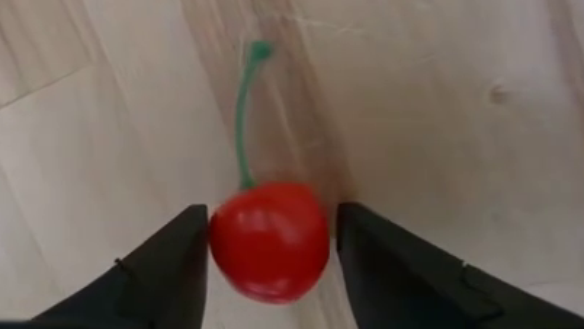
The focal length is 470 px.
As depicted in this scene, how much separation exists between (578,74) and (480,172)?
24 millimetres

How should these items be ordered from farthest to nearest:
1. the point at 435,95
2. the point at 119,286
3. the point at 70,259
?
1. the point at 70,259
2. the point at 435,95
3. the point at 119,286

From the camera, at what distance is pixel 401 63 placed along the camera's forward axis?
94 millimetres

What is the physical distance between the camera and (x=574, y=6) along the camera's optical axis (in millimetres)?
87

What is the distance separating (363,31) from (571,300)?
0.068 metres

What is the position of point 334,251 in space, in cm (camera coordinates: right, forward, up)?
(0.9, 11.0, -1.9)

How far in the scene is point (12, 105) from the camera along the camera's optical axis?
113mm

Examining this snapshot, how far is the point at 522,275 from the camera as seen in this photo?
0.104 metres

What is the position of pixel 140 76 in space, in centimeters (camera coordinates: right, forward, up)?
(-3.5, 10.4, 2.0)

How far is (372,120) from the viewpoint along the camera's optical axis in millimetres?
99

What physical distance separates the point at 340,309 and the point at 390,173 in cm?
3.5

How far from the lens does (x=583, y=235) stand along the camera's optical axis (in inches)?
3.90

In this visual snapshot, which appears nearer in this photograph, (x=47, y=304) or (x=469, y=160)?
(x=469, y=160)

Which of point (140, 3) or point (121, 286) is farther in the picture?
point (140, 3)

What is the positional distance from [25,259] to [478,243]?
118 millimetres

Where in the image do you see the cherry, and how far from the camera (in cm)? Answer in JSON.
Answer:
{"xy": [268, 239], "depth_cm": 9.5}

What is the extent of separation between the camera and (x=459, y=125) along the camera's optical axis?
0.096m

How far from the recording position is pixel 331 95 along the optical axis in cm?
9.9
